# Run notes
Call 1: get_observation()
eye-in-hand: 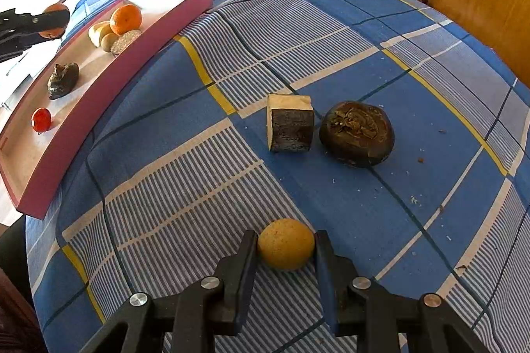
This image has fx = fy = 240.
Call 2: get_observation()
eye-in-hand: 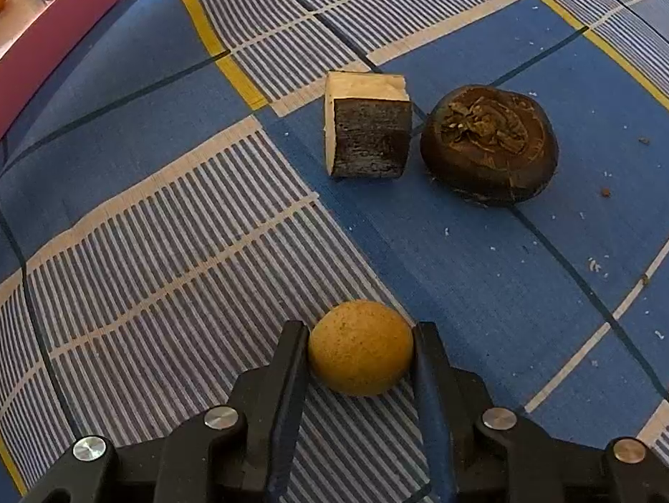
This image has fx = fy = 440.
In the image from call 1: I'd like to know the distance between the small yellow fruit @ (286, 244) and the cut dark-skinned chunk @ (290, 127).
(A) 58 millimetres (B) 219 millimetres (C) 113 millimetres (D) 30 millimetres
(A) 58 millimetres
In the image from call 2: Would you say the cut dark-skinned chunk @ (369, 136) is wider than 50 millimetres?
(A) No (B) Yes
(A) No
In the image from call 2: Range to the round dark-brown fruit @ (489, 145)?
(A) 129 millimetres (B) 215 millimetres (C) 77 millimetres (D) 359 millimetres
(A) 129 millimetres
